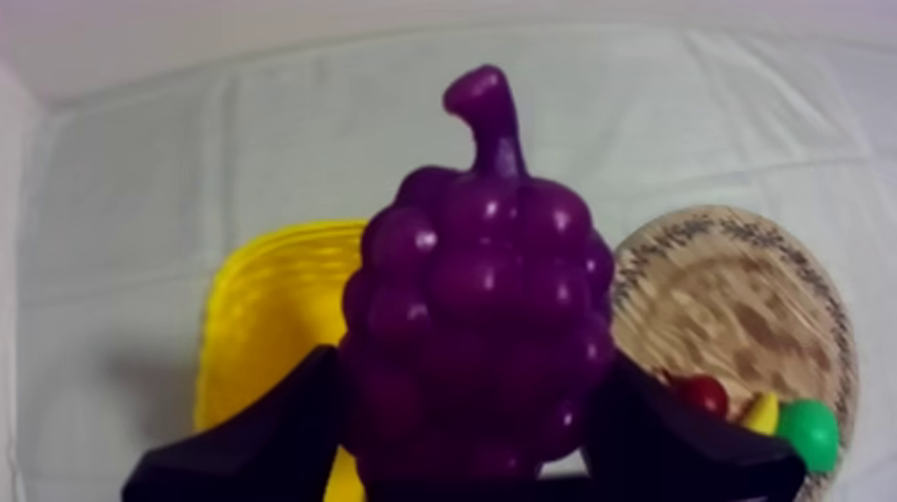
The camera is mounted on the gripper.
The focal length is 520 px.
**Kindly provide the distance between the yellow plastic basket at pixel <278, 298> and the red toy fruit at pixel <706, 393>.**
13.7 in

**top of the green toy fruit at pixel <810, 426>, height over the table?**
2.4 in

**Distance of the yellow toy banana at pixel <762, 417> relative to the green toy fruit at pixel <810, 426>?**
1.9 in

